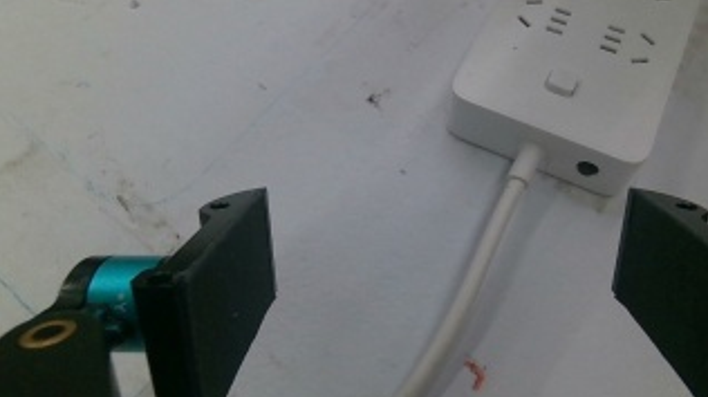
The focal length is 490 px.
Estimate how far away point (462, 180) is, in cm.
22.4
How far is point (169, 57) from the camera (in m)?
0.260
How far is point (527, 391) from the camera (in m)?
0.186
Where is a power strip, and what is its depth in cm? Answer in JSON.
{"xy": [567, 72], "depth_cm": 20.7}
